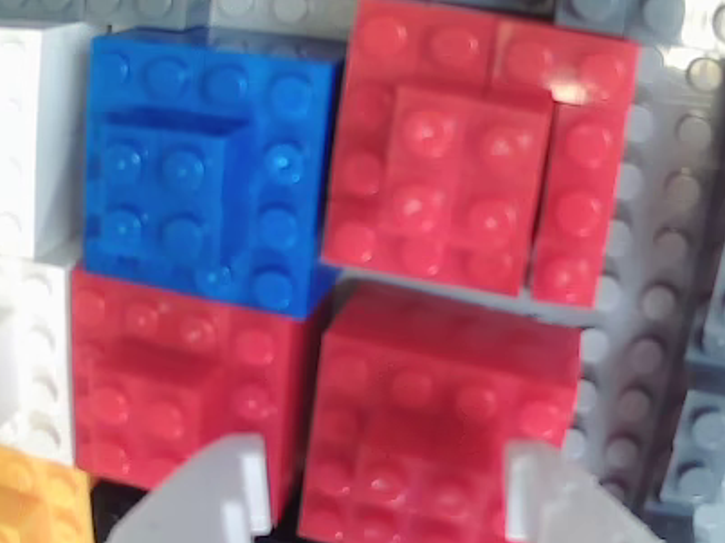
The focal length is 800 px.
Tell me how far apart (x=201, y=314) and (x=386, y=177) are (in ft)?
0.120

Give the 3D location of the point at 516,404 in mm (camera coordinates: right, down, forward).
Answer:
(21, 18, 108)

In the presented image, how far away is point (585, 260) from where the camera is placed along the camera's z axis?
0.331 ft

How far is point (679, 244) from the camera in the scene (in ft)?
0.375

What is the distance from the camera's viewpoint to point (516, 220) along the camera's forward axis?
0.308ft

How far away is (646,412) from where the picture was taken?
0.406 feet

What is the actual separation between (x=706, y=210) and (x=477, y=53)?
0.045 metres

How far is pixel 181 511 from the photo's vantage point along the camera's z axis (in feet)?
0.283

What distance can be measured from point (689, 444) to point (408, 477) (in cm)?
4.0

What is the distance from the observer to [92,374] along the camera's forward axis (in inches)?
4.41

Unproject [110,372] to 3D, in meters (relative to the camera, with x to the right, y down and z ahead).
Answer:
(-0.036, 0.014, 0.111)

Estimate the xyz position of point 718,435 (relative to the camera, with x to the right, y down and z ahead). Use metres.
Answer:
(0.049, 0.023, 0.102)

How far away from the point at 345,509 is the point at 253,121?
0.190ft

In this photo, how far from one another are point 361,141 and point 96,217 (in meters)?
0.042

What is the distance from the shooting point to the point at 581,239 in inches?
3.94

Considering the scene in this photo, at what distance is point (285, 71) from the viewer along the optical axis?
0.103 m

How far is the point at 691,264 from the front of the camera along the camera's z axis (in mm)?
116

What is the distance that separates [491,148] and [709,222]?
42mm
